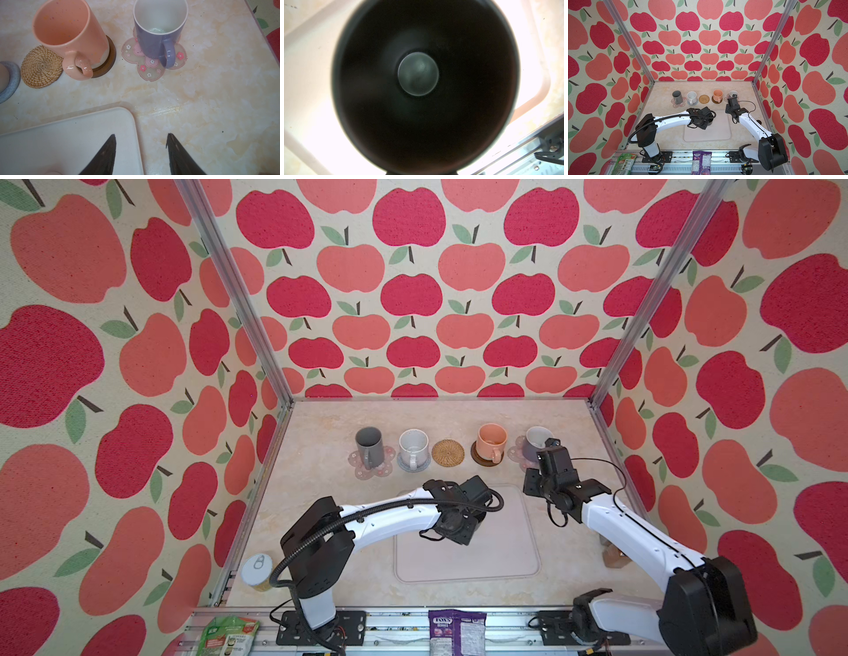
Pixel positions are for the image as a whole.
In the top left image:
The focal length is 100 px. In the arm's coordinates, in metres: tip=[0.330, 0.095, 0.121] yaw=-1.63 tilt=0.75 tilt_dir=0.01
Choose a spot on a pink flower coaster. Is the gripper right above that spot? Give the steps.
Pink flower coaster: pixel (151, 71)
Where the gripper would land: (144, 127)
Offset right in the picture ≈ 0.016 m
Offset up in the picture ≈ 0.114 m
Picture right, in the arm's axes = (cos(yaw), sin(yaw)) = (cos(-1.63), sin(-1.63)) = (-0.059, -0.998)
Picture up, in the arm's axes = (-sin(yaw), cos(yaw)) = (0.998, -0.059)
Move = offset right · picture right + offset up · picture up = 0.016 · (-0.059, -0.998) + 0.114 · (0.998, -0.059) = (0.113, -0.023) m
Goal = tip + move = (0.330, 0.095) + (0.113, -0.023) = (0.443, 0.072) m
Length of the move = √(0.113² + (-0.023)²) = 0.115 m
Lined up (within 0.02 m)? 0.115 ≥ 0.02, so no
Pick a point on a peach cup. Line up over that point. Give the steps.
Peach cup: pixel (68, 33)
Where the gripper would land: (144, 127)
Offset right in the picture ≈ -0.153 m
Offset up in the picture ≈ 0.172 m
Picture right, in the arm's axes = (cos(yaw), sin(yaw)) = (cos(-1.63), sin(-1.63)) = (-0.059, -0.998)
Picture up, in the arm's axes = (-sin(yaw), cos(yaw)) = (0.998, -0.059)
Move = offset right · picture right + offset up · picture up = -0.153 · (-0.059, -0.998) + 0.172 · (0.998, -0.059) = (0.181, 0.143) m
Goal = tip + move = (0.330, 0.095) + (0.181, 0.143) = (0.511, 0.238) m
Length of the move = √(0.181² + 0.143²) = 0.231 m
Already lined up (within 0.02 m)? 0.231 ≥ 0.02, so no
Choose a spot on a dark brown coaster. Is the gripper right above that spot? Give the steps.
Dark brown coaster: pixel (112, 52)
Where the gripper would land: (144, 127)
Offset right in the picture ≈ -0.076 m
Offset up in the picture ≈ 0.155 m
Picture right, in the arm's axes = (cos(yaw), sin(yaw)) = (cos(-1.63), sin(-1.63)) = (-0.059, -0.998)
Picture up, in the arm's axes = (-sin(yaw), cos(yaw)) = (0.998, -0.059)
Move = offset right · picture right + offset up · picture up = -0.076 · (-0.059, -0.998) + 0.155 · (0.998, -0.059) = (0.159, 0.067) m
Goal = tip + move = (0.330, 0.095) + (0.159, 0.067) = (0.489, 0.162) m
Length of the move = √(0.159² + 0.067²) = 0.173 m
Lined up (within 0.02 m)? 0.173 ≥ 0.02, so no
